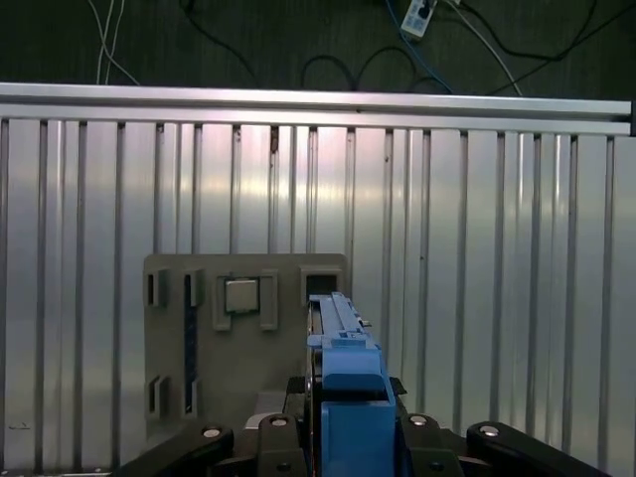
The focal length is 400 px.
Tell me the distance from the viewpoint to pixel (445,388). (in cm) 41.7
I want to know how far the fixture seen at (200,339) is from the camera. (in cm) 40.2
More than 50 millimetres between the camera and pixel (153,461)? yes
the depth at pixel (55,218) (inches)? 16.0
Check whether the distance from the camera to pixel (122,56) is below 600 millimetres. no
